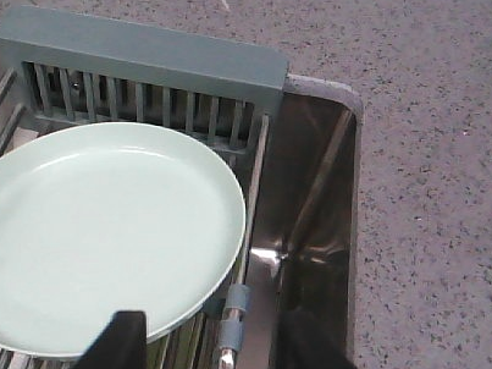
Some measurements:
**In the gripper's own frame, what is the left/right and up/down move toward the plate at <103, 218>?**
69 mm to the left; 77 mm down

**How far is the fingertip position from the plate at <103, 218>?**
278 mm

